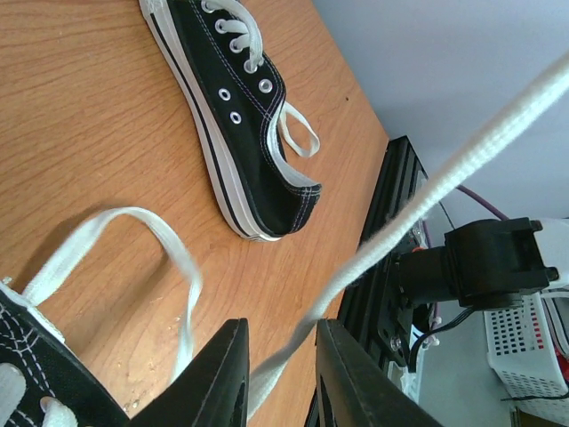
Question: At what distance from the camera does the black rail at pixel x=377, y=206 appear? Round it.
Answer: around 18 inches

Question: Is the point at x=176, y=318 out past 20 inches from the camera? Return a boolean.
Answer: false

